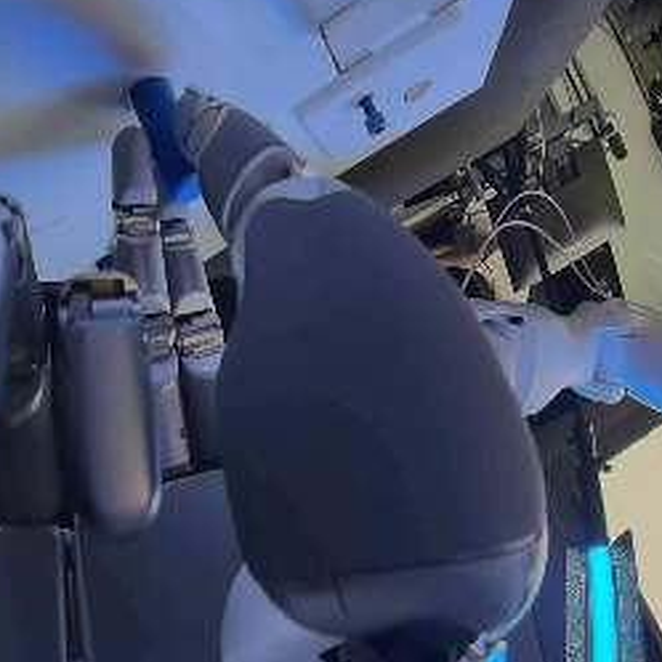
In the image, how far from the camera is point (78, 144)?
12.0 cm

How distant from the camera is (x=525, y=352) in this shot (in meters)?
0.380

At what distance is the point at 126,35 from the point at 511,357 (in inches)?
15.64

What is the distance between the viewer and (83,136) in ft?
0.387

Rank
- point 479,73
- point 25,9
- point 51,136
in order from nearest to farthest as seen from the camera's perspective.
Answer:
point 25,9, point 51,136, point 479,73

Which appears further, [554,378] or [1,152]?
[554,378]

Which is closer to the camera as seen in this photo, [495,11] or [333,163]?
[495,11]

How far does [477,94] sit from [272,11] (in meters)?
0.300

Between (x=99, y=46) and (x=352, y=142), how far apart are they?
212 millimetres

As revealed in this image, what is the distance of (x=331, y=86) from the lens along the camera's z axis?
0.614 ft

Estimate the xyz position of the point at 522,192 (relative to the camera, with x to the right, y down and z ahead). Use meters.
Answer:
(0.471, -0.244, 0.785)

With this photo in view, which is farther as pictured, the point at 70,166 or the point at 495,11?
the point at 495,11

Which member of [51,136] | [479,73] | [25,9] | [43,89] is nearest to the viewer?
[25,9]

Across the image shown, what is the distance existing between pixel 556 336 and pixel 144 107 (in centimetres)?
47.1

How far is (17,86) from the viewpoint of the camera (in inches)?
3.01

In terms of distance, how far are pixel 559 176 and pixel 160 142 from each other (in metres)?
1.726

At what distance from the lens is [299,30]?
0.135 meters

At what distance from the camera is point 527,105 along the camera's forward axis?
0.485 m

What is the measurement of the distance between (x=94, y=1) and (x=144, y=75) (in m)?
0.039

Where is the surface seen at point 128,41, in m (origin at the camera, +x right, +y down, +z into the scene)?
(-0.068, -0.080, 0.093)

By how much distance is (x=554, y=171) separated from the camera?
1378mm

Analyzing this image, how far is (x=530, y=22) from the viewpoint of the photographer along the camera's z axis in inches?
9.20

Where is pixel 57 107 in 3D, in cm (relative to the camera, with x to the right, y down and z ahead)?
(-10.2, -6.6, 9.6)
